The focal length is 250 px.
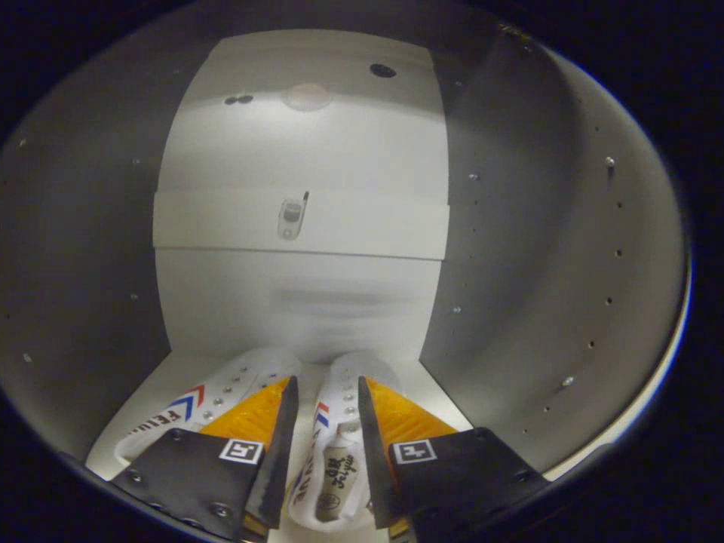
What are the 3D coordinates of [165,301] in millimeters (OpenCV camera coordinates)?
(-233, 39, 226)

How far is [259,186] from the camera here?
227 millimetres

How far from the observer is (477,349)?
0.680 ft

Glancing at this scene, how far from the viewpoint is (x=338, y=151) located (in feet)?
0.779

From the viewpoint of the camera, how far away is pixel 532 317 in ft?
0.492

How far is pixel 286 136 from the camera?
0.727 ft

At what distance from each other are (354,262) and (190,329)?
0.220 m

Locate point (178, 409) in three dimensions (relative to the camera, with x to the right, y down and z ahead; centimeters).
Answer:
(-13.5, 11.9, 11.8)

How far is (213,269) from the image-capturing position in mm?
233

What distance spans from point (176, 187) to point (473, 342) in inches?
14.38

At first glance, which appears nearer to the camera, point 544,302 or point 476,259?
point 544,302

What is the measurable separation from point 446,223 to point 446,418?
24.7 centimetres

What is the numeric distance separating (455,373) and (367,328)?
11.9 centimetres

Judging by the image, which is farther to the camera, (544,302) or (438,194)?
(438,194)

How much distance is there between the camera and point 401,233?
268mm

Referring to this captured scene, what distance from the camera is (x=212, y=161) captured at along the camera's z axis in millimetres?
208
